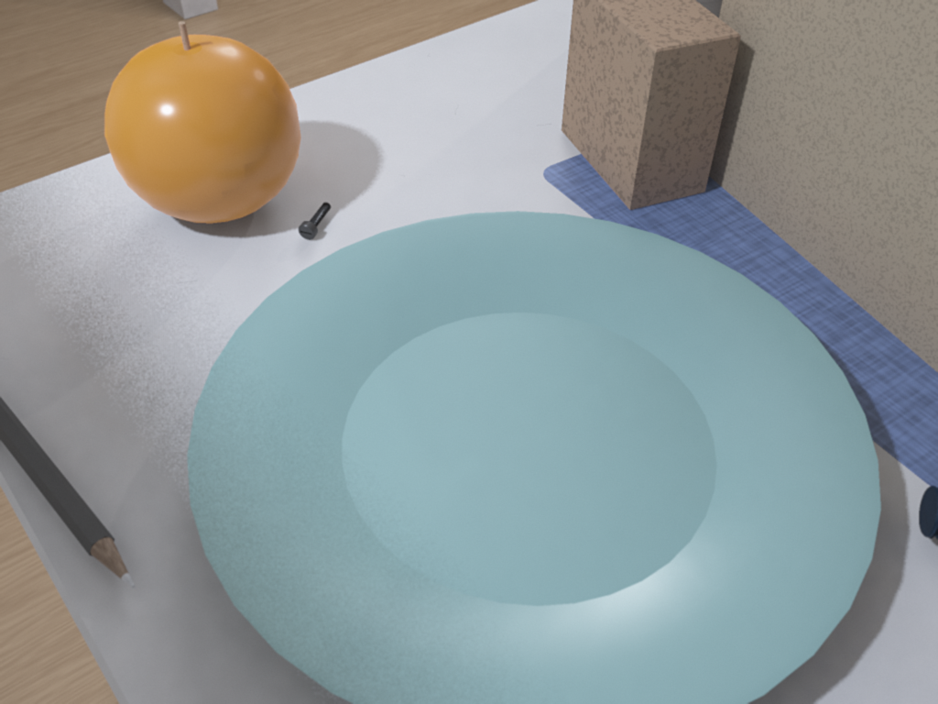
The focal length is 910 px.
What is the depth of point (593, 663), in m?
0.235
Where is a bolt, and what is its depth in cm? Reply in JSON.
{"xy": [311, 225], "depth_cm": 37.2}
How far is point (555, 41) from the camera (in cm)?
50.2
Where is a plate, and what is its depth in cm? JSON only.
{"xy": [533, 470], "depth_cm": 28.9}
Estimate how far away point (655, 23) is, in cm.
35.6
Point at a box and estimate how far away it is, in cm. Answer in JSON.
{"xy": [648, 93], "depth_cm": 35.4}
